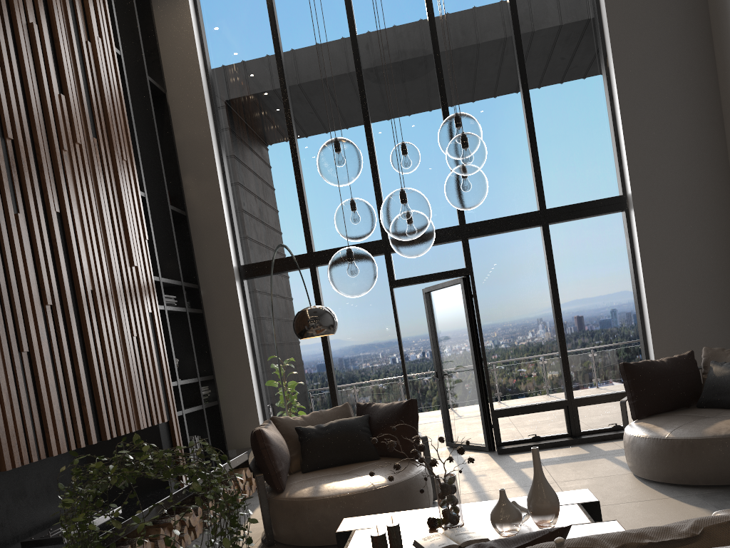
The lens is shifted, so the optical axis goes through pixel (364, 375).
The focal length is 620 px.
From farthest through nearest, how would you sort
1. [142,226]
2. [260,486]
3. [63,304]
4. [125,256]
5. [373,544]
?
[142,226]
[125,256]
[260,486]
[63,304]
[373,544]

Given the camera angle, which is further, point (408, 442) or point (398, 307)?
point (398, 307)

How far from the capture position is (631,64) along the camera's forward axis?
20.6ft

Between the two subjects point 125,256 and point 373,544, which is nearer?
point 373,544

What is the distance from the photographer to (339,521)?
14.4 feet

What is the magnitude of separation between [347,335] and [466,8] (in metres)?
3.74

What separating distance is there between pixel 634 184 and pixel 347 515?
14.9ft

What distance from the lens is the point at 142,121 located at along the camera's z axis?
6.50 metres

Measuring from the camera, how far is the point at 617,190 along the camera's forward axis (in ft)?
21.8

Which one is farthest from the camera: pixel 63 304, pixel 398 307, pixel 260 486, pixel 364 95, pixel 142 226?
pixel 398 307

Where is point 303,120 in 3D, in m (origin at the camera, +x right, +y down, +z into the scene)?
(-0.69, -2.88, 7.03)

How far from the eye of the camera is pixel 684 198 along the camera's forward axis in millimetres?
6303

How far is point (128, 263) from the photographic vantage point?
515cm

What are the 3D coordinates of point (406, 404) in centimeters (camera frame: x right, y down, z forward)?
(35, 24, 516)

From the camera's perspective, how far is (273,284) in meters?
7.20

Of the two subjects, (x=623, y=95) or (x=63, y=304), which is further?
(x=623, y=95)

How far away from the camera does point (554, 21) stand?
6611 millimetres

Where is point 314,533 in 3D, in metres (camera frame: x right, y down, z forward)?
(-0.36, 1.12, 4.43)

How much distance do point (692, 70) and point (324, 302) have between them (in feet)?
14.5

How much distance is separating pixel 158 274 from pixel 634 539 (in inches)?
213

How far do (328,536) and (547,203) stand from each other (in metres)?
4.39

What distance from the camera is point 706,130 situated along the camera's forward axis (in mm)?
6236

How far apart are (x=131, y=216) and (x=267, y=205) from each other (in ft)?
6.97
